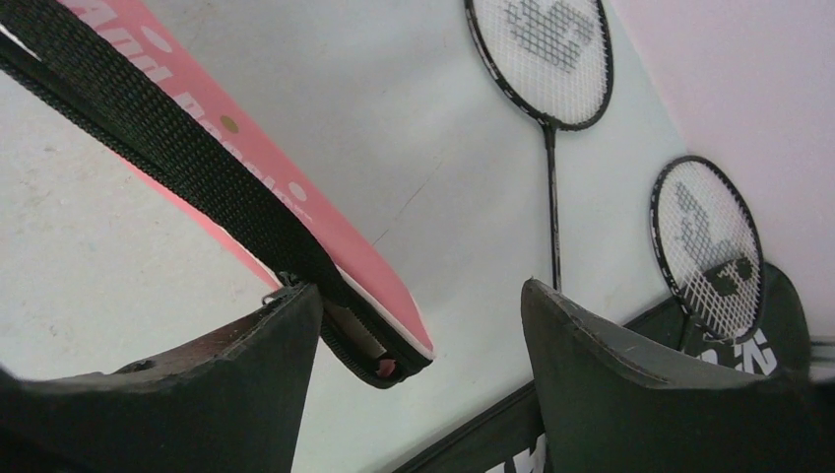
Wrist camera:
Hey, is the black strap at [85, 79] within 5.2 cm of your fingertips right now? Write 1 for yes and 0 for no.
0
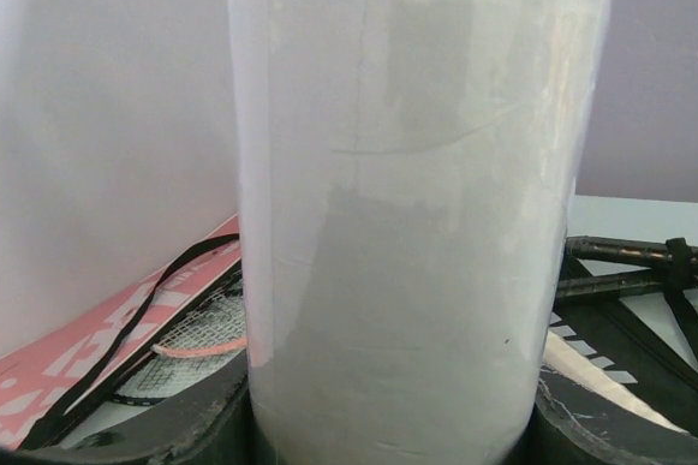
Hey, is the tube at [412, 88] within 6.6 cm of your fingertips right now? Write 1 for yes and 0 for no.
0
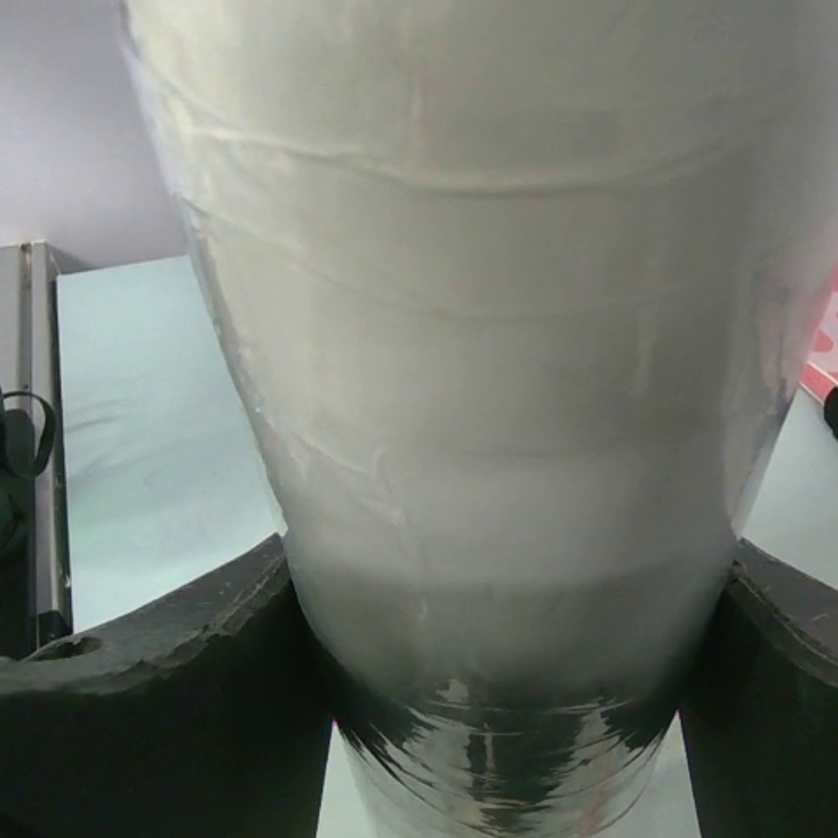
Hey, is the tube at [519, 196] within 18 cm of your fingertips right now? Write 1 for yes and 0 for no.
1
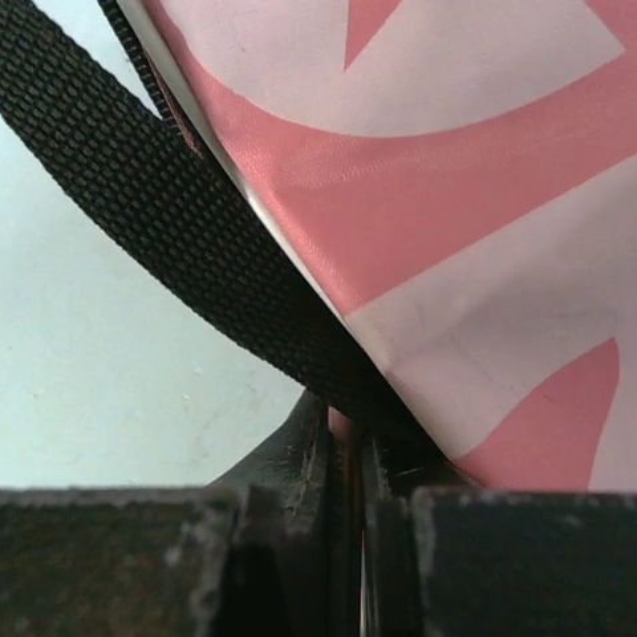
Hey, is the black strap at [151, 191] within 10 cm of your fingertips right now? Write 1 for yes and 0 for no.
1
